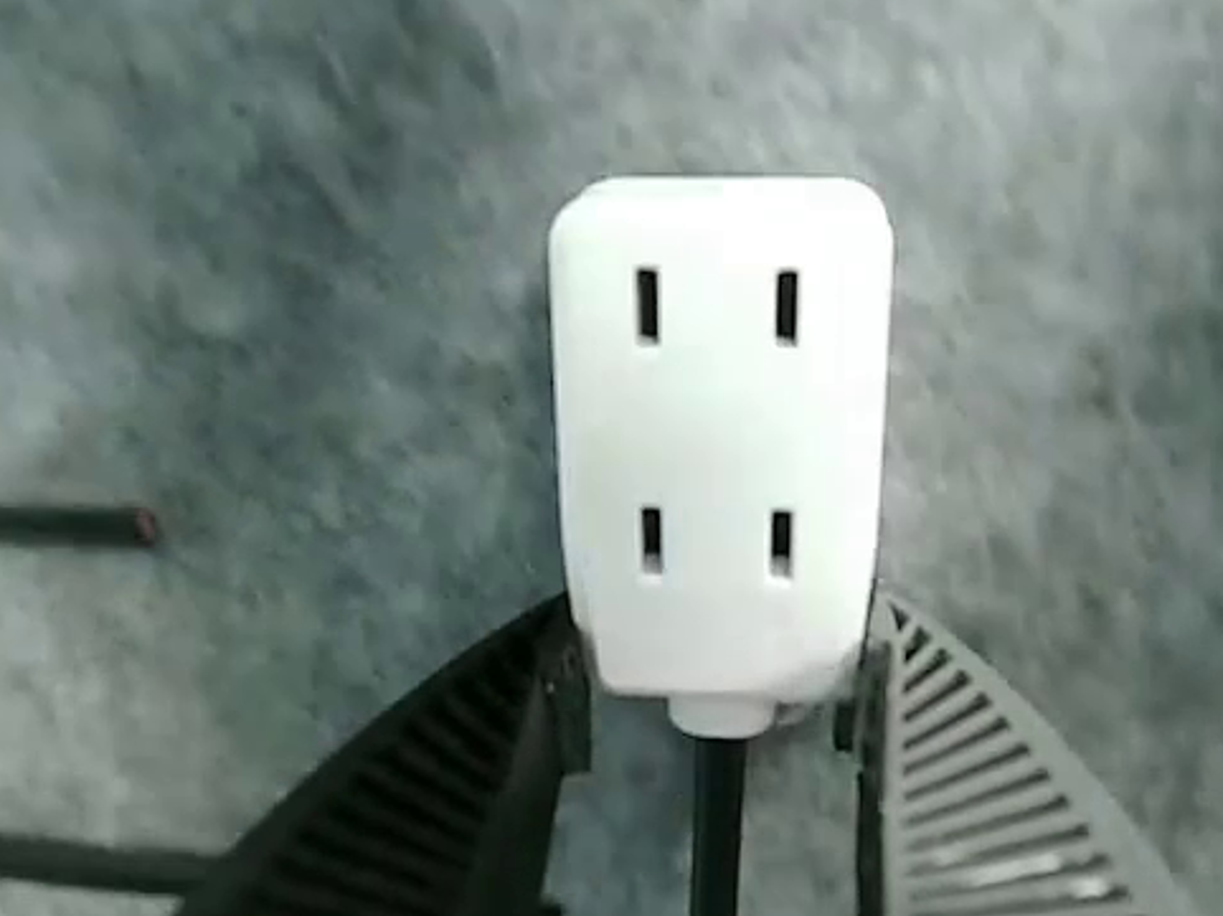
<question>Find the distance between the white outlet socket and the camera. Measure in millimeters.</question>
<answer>108 mm</answer>
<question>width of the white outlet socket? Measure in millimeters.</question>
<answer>31 mm</answer>
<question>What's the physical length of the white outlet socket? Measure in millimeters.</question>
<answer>56 mm</answer>
